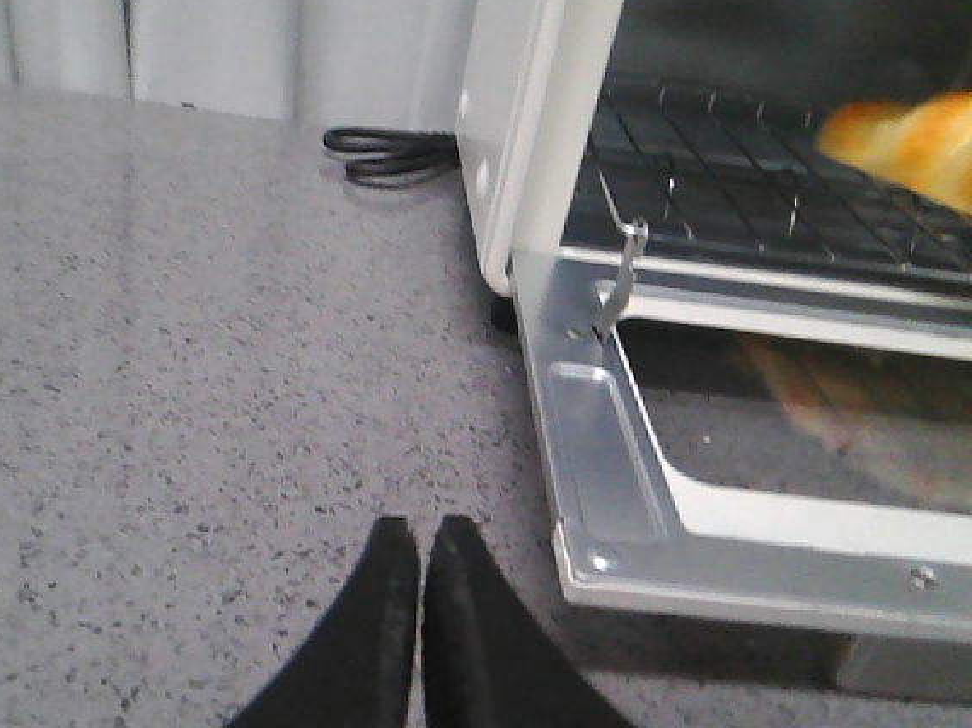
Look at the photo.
> how much left or right till im lined up with the bread at (904, 137)
17.9 cm right
> How far away along the pointing direction is the bread at (904, 137) from the gripper fingertips?
21.9 cm
